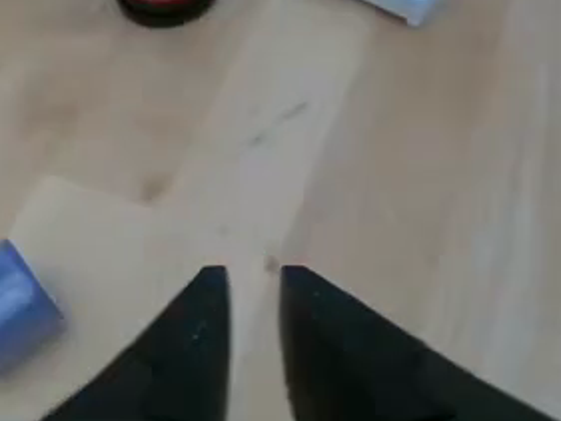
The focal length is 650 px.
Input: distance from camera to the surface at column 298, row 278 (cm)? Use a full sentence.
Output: The camera depth at the surface at column 298, row 278 is 10.2 cm.
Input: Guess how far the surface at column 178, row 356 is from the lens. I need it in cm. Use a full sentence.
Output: Measured from the camera, the surface at column 178, row 356 is 7.2 cm away.
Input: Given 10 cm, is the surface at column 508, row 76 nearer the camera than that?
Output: no
